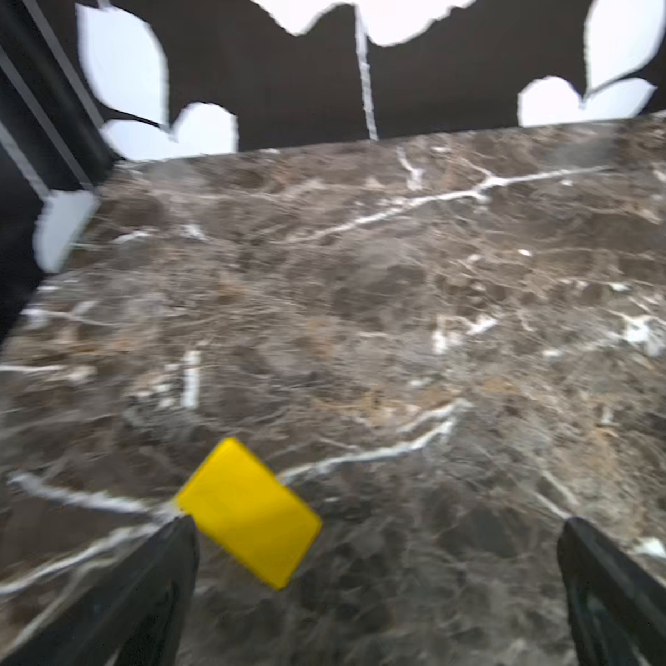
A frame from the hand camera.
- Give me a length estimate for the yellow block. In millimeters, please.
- about 58 millimetres
